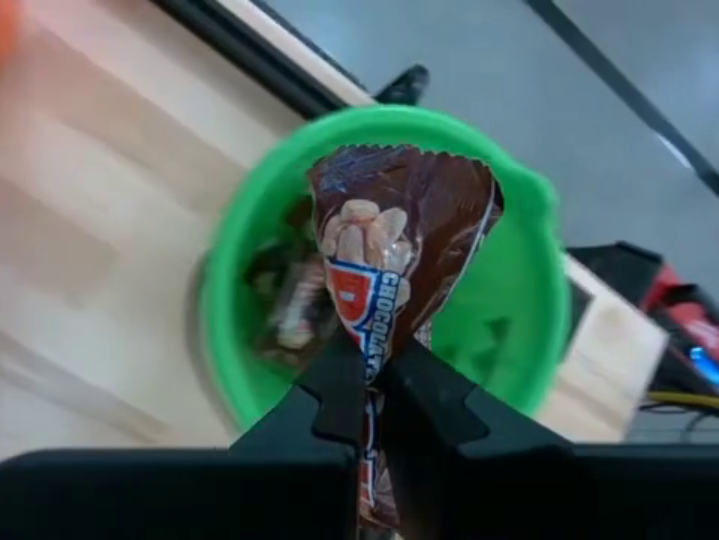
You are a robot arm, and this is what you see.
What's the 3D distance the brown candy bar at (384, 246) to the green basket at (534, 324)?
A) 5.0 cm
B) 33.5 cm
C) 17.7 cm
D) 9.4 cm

C

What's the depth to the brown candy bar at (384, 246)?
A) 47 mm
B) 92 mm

B

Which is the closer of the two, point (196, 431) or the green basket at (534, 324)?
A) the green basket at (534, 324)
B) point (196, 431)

A

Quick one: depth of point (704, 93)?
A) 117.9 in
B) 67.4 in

B

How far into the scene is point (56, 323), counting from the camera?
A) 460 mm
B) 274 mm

B

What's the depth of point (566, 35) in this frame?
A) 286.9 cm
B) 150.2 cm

B

